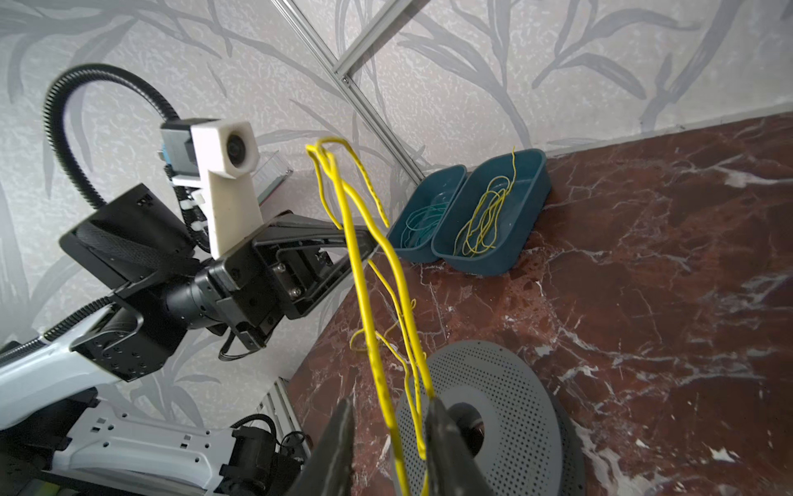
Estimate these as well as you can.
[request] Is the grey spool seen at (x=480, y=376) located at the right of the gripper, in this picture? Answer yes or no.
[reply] yes
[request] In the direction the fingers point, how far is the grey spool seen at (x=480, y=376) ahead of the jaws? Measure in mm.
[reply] approx. 168 millimetres
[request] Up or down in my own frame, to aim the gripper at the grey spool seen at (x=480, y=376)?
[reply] down
